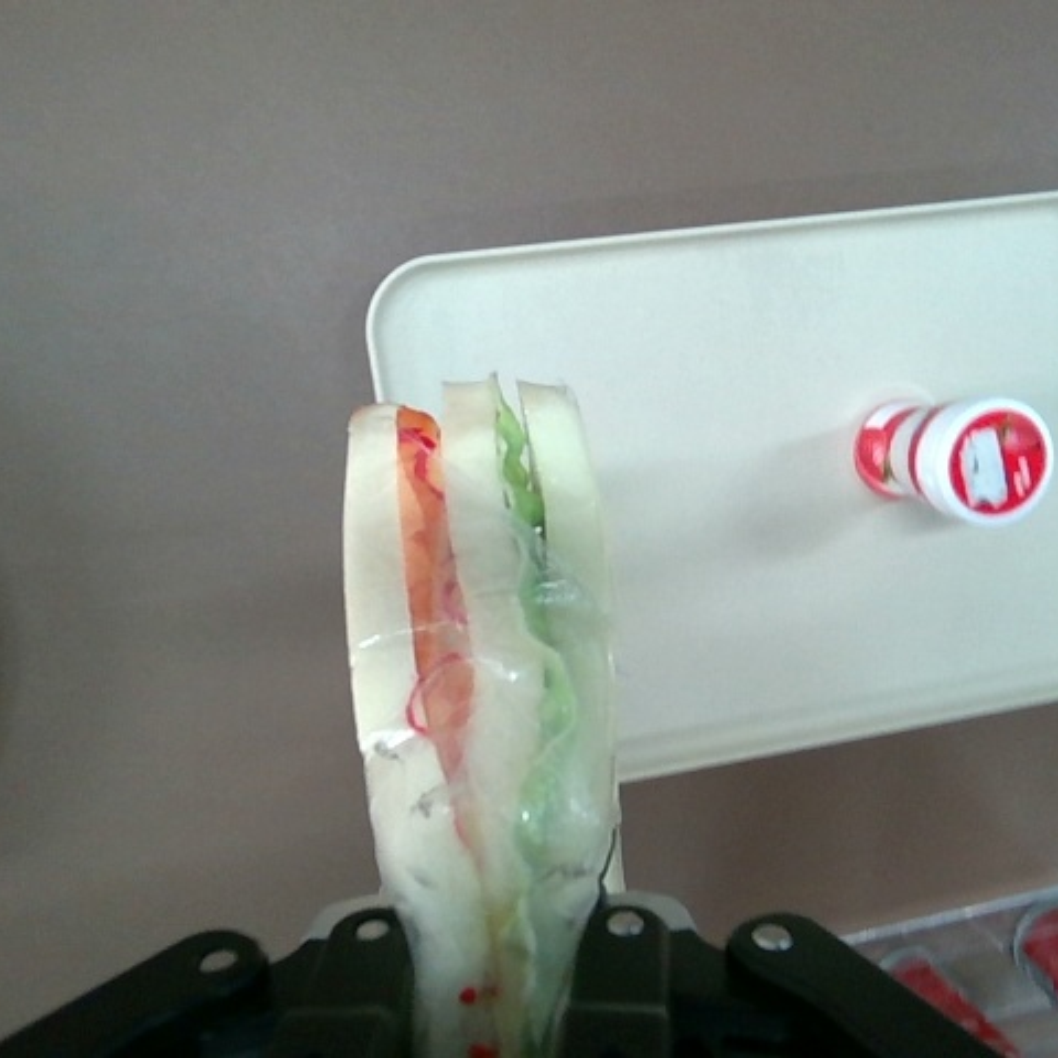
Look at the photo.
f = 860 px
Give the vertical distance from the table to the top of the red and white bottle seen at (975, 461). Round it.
0.08 m
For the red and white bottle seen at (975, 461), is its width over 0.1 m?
no
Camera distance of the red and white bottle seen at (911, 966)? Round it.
0.47 m
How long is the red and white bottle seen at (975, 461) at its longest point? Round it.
0.09 m
